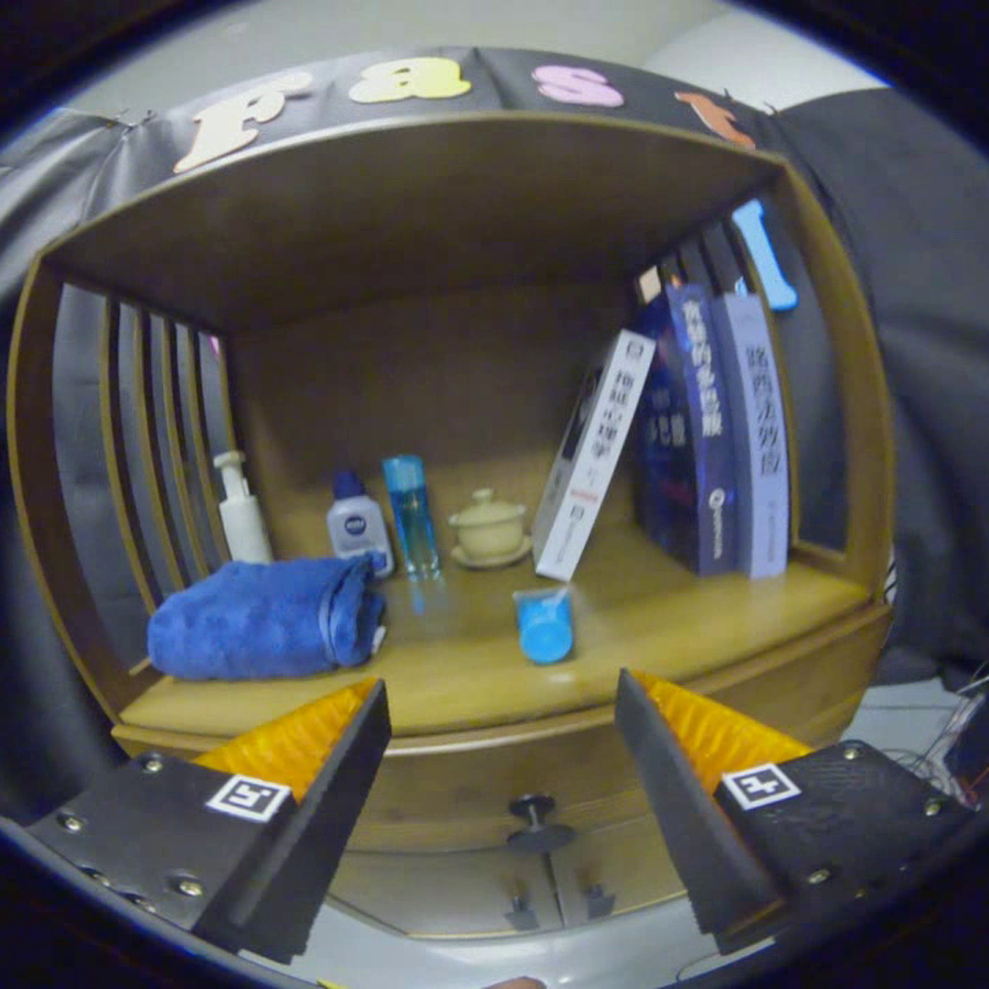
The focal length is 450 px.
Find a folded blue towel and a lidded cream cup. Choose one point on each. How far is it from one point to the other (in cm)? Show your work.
Folded blue towel: at (260, 618), depth: about 25.3 cm
Lidded cream cup: at (489, 528), depth: about 43.6 cm
Offset in the image plane: about 15.6 cm
Depth offset = 43.6 - 25.3 = 18.3 cm
Total distance = sqrt(offset in the image plane^2 + depth offset^2) = sqrt(15.6^2 + 18.3^2) = 24.0 cm
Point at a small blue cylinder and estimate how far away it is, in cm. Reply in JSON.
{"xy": [547, 624], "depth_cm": 25.0}
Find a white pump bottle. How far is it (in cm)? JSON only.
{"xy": [241, 511], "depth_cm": 41.0}
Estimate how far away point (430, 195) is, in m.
0.254
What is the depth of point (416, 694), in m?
0.237
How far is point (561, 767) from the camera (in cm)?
20.1
